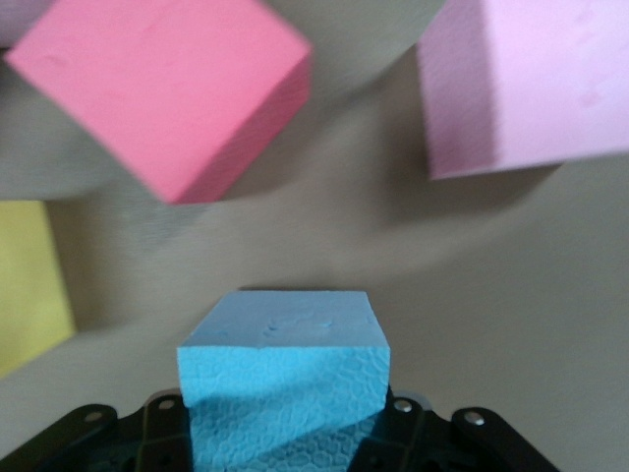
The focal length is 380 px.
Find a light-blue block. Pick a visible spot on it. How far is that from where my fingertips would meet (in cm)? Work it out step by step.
Where the fingertips would meet: at (293, 384), depth ≈ 16.4 cm
Light-blue block: at (280, 368), depth ≈ 10.5 cm
Forward = object depth - fingertip depth = 10.5 - 16.4 = -5.9 cm
Right of the fingertips ≈ 0.0 cm
Down from the fingertips ≈ -2.7 cm
Straight-line distance = √(forward² + right² + down²) = √((-5.9)² + 0.0² + (-2.7)²) = 6.5 cm
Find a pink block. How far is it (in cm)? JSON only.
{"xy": [184, 86], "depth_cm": 10.6}
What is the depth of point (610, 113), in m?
0.110
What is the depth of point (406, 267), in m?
0.175
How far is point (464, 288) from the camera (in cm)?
17.7
